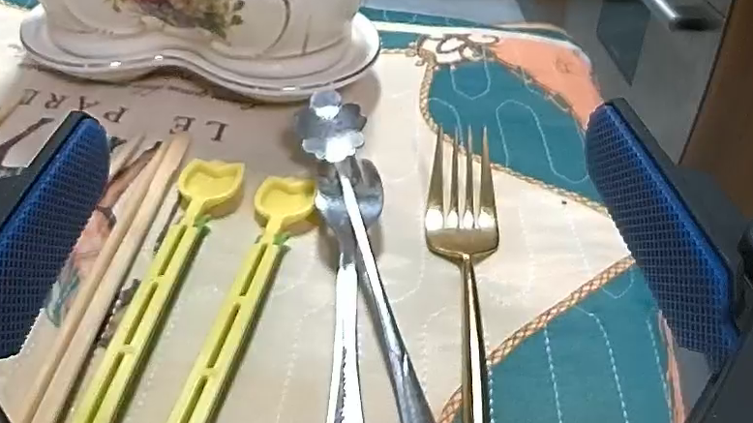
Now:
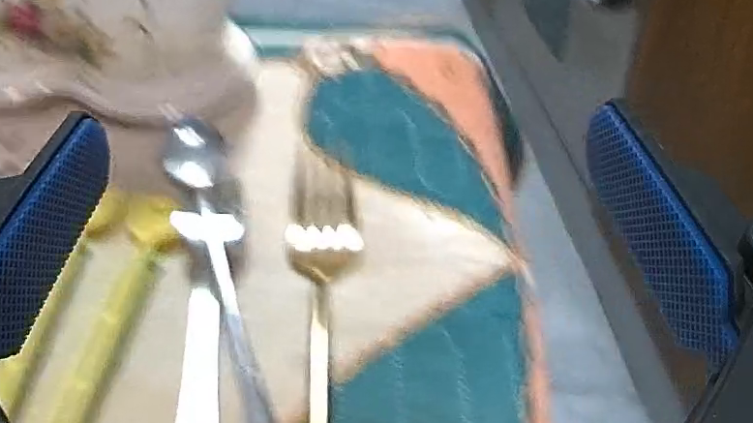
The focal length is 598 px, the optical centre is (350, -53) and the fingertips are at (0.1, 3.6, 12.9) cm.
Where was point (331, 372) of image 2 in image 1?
[481, 356]
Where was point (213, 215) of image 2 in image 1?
[354, 193]
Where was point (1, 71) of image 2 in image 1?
[110, 37]
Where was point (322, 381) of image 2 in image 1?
[473, 366]
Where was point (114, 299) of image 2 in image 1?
[239, 280]
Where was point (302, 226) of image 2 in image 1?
[439, 209]
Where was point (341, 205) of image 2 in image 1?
[478, 189]
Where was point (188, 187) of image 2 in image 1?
[323, 163]
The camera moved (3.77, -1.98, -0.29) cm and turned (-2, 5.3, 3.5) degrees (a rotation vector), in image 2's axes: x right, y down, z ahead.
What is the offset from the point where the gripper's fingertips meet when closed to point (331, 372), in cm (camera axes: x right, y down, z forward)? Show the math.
Same point in image 1: (481, 356)
Lens distortion: too large to triangulate
Depth ≈ 15.2 cm
Right of the camera ≈ -0.6 cm
Down from the camera ≈ 13.3 cm
From the fingertips = (right, down, depth) − fingertips = (-0.6, 13.3, 15.2) − (0.1, 3.6, 12.9) = (-0.7, 9.7, 2.3) cm
Between the fingers? no
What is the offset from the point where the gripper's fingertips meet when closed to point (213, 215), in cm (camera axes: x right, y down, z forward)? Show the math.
Same point in image 1: (354, 193)
Lens distortion: too large to triangulate
Depth ≈ 20.3 cm
Right of the camera ≈ -5.1 cm
Down from the camera ≈ 10.0 cm
From the fingertips = (right, down, depth) − fingertips = (-5.1, 10.0, 20.3) − (0.1, 3.6, 12.9) = (-5.2, 6.4, 7.4) cm
Between the fingers? no
